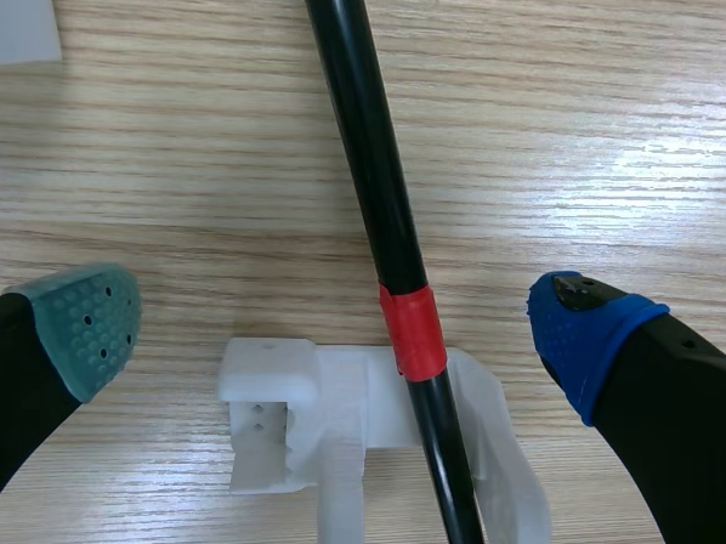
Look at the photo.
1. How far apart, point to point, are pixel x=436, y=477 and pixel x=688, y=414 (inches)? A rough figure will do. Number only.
3
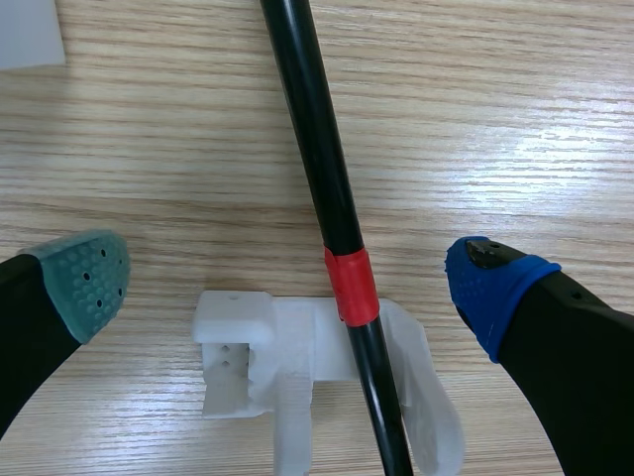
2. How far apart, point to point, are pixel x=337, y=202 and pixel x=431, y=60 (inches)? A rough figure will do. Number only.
2
